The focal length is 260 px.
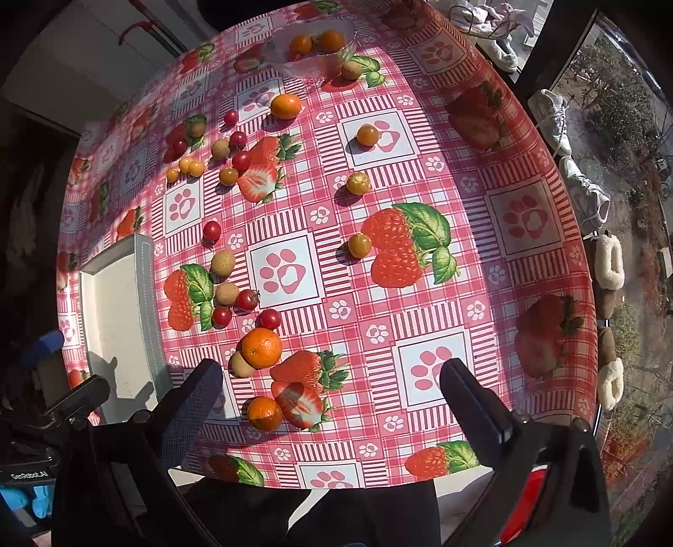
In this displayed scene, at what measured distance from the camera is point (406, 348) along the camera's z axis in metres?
0.231

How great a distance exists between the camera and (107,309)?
317 millimetres

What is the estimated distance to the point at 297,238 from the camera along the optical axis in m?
0.256

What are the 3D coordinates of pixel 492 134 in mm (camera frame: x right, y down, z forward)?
(175, -164, 202)

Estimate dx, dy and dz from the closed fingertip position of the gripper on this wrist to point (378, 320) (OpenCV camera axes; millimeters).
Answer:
(44, -5, 109)

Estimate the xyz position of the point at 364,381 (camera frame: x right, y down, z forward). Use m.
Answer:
(0.034, 0.091, 0.238)

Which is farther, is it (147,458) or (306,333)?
(306,333)

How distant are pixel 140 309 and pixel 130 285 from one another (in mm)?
86

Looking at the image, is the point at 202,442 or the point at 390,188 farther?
the point at 202,442

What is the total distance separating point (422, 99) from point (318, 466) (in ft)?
1.443

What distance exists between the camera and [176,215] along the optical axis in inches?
11.51

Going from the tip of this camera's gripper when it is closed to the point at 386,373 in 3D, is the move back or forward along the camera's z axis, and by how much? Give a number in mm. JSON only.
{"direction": "forward", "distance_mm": 105}

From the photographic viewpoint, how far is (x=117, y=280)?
312 mm

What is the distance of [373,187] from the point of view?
24.4 centimetres

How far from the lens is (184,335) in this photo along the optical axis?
0.924 ft

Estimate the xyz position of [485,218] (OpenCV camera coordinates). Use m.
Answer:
(0.155, -0.068, 0.219)

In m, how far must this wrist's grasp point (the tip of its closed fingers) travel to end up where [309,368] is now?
0.128

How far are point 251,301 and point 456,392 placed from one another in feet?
0.670

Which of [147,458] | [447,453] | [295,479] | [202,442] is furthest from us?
[202,442]

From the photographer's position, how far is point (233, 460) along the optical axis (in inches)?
10.31

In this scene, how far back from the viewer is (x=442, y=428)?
8.58 inches

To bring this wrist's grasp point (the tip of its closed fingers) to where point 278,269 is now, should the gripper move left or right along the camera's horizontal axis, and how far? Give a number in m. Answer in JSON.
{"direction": "left", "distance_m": 0.053}

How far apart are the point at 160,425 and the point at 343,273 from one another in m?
0.206

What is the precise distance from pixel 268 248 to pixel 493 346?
0.248 m

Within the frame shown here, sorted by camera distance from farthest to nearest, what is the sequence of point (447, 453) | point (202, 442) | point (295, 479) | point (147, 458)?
1. point (202, 442)
2. point (295, 479)
3. point (447, 453)
4. point (147, 458)

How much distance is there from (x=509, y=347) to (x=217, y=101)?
500 millimetres
